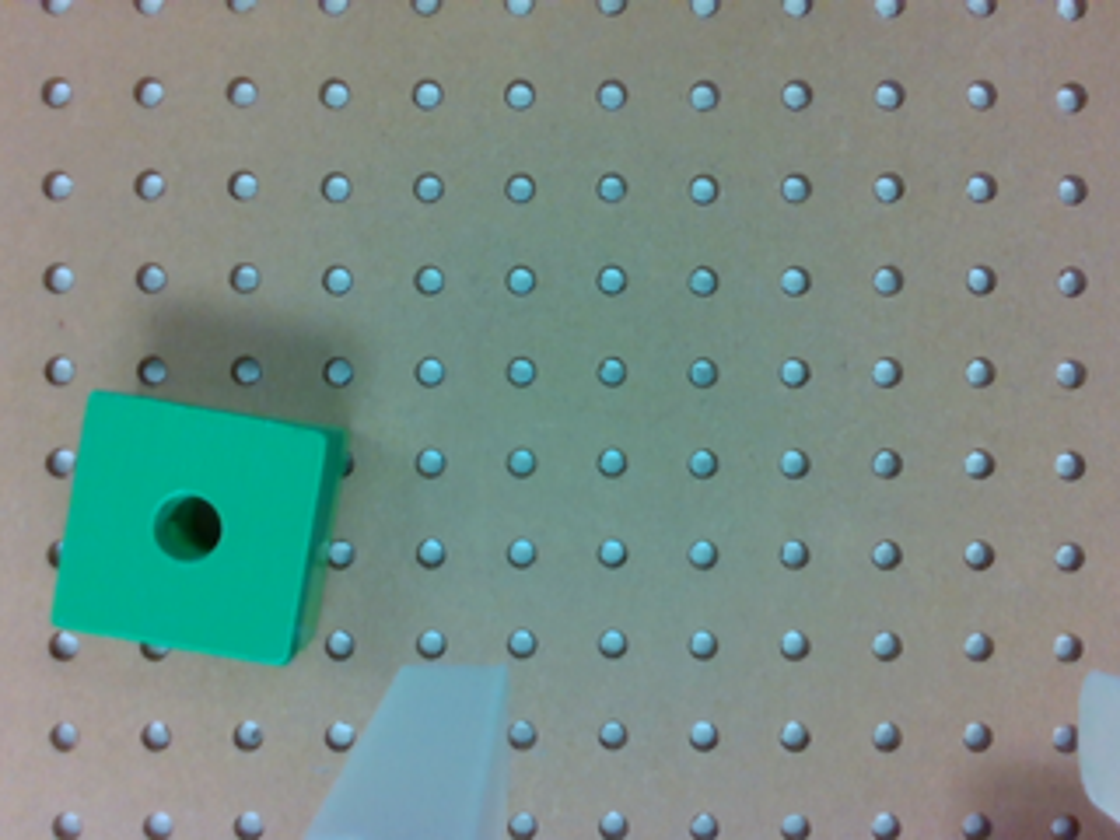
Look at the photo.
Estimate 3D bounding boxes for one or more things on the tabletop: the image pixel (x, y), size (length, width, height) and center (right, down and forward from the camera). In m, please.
- green block: [190, 530]; [0.061, 0.059, 0.032]; [-0.090, 0.027, 0.283] m

